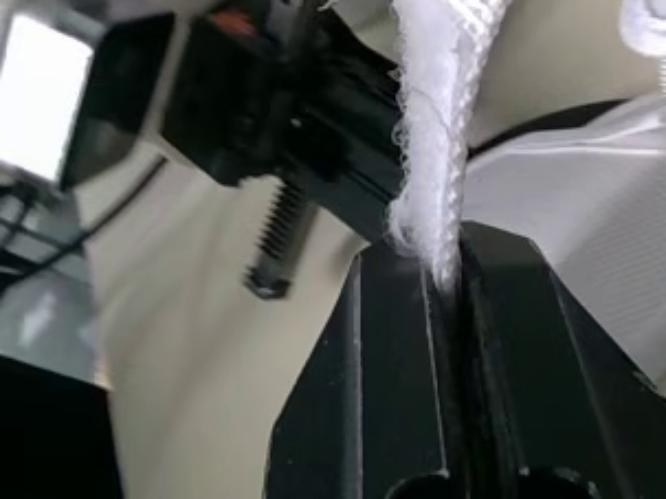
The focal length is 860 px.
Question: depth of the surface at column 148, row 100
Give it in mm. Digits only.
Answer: 208

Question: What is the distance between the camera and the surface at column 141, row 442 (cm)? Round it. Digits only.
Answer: 33

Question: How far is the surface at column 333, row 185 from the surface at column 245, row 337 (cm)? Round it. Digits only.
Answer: 11

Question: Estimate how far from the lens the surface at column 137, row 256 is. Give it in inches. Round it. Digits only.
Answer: 16

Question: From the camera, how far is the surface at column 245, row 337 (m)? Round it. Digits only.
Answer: 0.31

